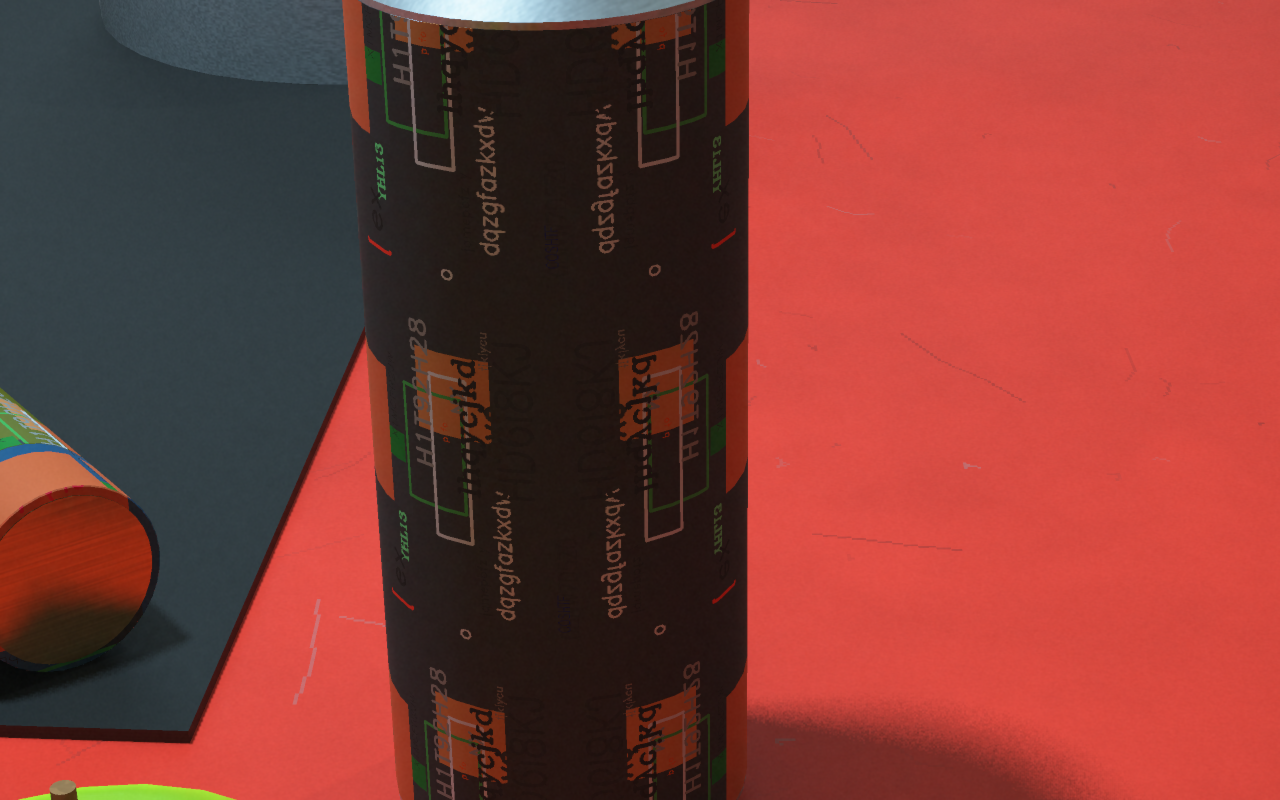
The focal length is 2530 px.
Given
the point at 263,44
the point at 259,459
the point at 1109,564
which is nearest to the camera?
the point at 1109,564

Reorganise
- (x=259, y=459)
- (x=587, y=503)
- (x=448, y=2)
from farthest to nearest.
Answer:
(x=259, y=459), (x=587, y=503), (x=448, y=2)

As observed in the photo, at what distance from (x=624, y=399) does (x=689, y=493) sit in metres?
0.020

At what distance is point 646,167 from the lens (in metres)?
0.317

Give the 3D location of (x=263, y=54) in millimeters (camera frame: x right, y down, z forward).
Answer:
(-102, -93, 682)

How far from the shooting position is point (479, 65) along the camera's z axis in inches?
12.16

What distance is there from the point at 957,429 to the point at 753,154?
159 mm

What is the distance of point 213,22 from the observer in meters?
0.683

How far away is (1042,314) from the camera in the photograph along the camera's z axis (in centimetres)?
54.4

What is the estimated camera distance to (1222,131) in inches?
25.39

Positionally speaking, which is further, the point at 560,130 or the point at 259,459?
the point at 259,459

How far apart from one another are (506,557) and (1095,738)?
0.111 meters

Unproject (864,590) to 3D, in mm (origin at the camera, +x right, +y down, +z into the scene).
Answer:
(39, 33, 439)

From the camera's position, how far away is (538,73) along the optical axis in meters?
0.308

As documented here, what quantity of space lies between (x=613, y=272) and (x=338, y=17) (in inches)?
14.59

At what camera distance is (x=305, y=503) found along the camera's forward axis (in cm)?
47.1

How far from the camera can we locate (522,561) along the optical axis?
33.8 cm

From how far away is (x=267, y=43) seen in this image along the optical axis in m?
0.680

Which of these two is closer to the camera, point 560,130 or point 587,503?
point 560,130

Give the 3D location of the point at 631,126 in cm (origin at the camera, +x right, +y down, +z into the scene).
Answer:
(-0.1, -3.4, 31.4)

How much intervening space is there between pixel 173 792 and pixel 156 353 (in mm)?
268

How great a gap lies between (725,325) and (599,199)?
3.1 cm
